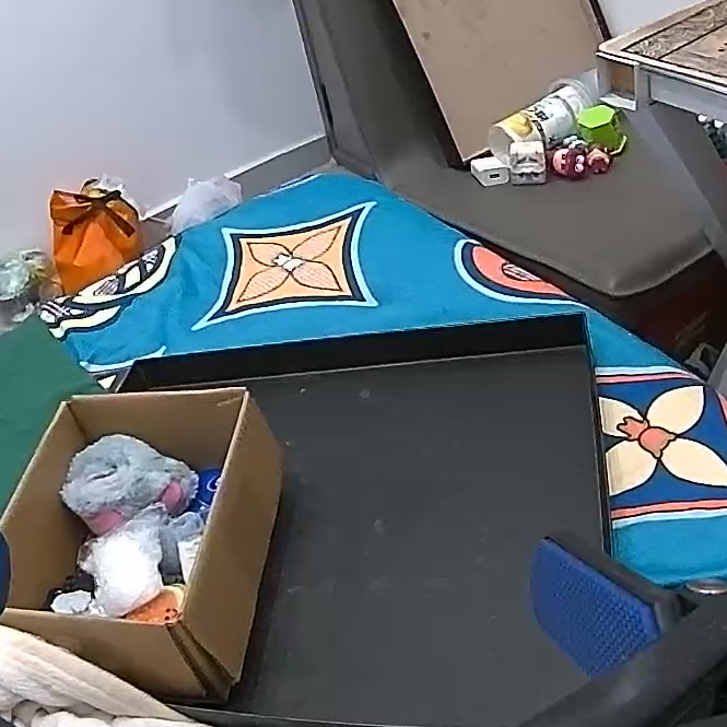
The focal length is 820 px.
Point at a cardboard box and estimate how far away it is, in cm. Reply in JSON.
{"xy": [191, 656], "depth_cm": 45.2}
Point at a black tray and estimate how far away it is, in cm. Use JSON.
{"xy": [435, 448], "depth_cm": 62.4}
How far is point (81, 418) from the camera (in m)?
0.63
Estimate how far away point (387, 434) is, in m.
0.65
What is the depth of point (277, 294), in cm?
86.4
